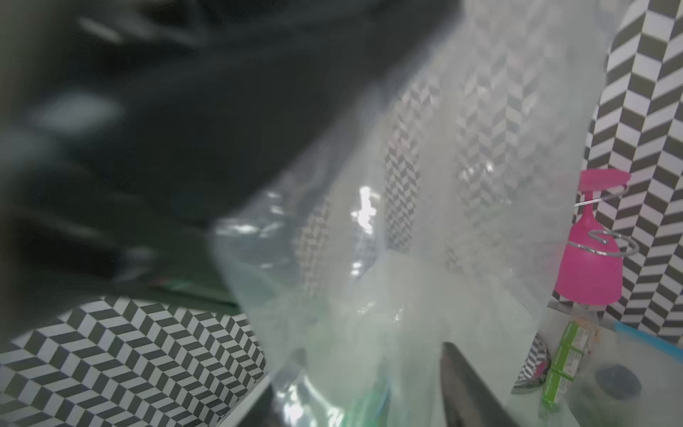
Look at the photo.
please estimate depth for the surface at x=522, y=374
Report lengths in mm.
approximately 396 millimetres
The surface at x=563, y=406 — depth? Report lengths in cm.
approximately 35.4 centimetres
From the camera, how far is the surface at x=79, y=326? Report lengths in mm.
approximately 380 millimetres
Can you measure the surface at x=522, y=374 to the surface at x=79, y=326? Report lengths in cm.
approximately 72.1 centimetres
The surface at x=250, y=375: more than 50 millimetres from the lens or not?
yes
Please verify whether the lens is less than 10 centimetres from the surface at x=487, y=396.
yes
